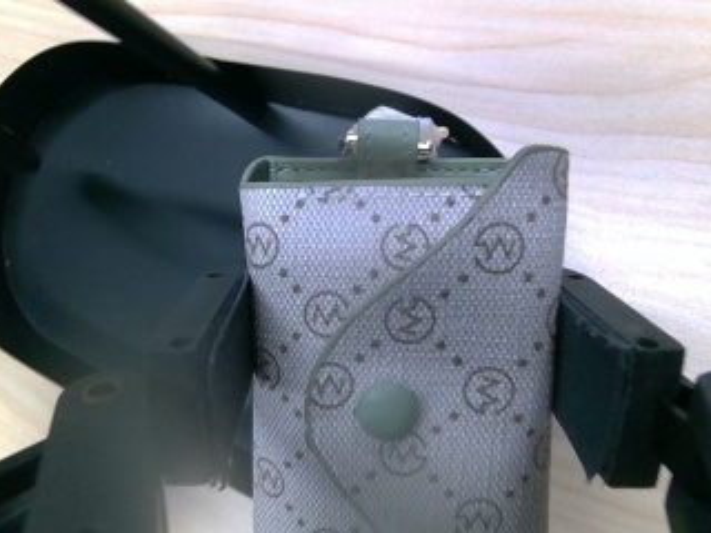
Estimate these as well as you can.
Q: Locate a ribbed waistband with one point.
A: Not visible
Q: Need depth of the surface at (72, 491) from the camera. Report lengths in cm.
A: 4.9 centimetres
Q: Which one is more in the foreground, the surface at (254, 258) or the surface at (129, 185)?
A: The surface at (254, 258)
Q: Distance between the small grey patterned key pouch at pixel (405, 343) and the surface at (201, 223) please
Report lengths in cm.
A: 17.2 centimetres
